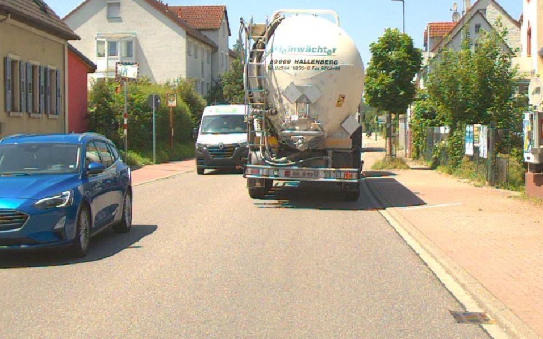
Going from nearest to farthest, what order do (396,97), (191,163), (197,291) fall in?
(197,291), (396,97), (191,163)

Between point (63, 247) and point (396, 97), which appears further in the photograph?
point (396, 97)

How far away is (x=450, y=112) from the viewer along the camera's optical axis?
3178 centimetres

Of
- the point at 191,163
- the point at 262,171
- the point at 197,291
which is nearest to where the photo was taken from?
the point at 197,291

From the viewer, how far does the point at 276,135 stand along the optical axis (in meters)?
18.6

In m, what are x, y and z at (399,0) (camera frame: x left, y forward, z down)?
(-6.94, 49.40, -8.79)

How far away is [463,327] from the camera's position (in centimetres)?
743

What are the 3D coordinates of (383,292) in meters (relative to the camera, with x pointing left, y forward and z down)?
(-1.09, 8.94, 1.14)

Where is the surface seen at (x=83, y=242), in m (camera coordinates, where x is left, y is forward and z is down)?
(2.34, 11.55, 0.87)

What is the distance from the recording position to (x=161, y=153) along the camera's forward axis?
4046 centimetres

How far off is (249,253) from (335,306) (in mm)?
3819

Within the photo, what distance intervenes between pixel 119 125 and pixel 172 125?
5329 mm

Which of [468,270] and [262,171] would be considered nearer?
[468,270]

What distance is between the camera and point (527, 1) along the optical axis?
183ft

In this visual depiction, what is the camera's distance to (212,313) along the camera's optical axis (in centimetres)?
791

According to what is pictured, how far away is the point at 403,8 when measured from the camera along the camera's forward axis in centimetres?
4952

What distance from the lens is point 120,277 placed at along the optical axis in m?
9.71

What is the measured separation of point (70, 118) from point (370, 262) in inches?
1076

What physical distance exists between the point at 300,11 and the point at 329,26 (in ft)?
2.58

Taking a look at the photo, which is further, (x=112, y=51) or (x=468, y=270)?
(x=112, y=51)

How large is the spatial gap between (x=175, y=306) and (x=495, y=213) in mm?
9875

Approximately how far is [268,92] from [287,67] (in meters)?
0.62

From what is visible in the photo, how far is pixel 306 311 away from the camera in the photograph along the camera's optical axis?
26.3 ft
